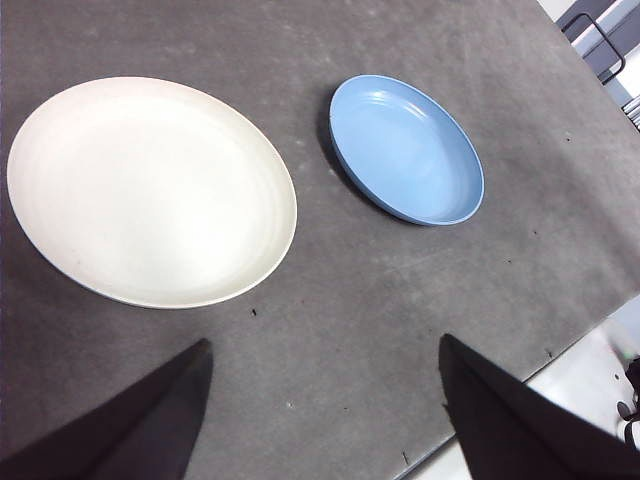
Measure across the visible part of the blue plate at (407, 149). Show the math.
True span ≈ 19.9 cm
Edges: (339, 87), (469, 217)
Apparent span = √((469 - 339)² + (217 - 87)²) = 184 px
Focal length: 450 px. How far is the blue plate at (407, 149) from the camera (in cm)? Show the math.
Depth = focal length × true span / apparent span = 450 × 19.9 / 184 = 48.7 cm
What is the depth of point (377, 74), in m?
0.580
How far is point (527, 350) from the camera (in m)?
0.464
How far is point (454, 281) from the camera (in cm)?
46.5
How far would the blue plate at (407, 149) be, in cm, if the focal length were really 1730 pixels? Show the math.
Depth = focal length × true span / apparent span = 1730 × 19.9 / 184 = 187.1 cm
